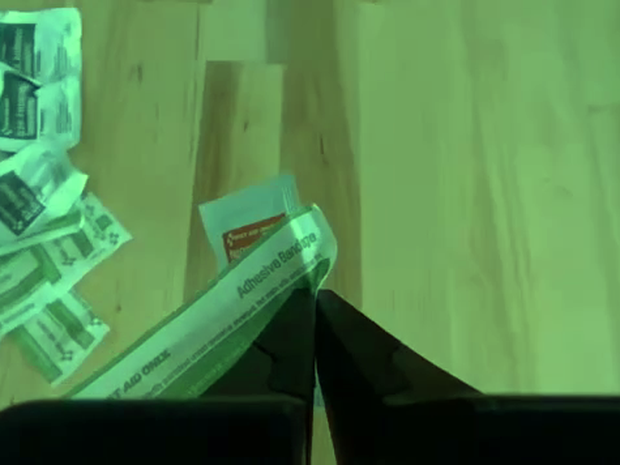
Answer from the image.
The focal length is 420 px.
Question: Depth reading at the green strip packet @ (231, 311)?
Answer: 4.3 in

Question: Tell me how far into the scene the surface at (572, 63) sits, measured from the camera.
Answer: 10.3 in

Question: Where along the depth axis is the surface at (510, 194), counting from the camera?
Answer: 9.3 in

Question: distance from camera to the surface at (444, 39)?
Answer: 10.1 in

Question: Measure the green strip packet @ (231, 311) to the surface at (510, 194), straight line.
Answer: 7.2 in

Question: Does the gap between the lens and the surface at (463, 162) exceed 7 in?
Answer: yes

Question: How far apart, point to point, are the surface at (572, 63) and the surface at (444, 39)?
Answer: 3.0 in

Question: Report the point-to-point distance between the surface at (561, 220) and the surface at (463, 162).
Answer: 2.3 in

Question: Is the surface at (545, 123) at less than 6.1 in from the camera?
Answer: no

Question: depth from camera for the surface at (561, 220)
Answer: 9.2 in

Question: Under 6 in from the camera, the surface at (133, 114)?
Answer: no

